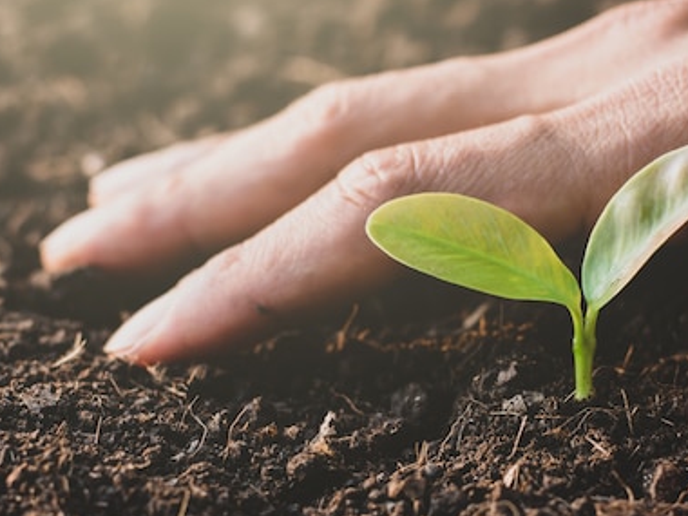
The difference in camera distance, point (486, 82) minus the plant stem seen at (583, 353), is 2.4 inches.
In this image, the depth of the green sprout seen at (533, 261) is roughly 8.9 inches.
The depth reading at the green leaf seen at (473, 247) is 8.9 inches.
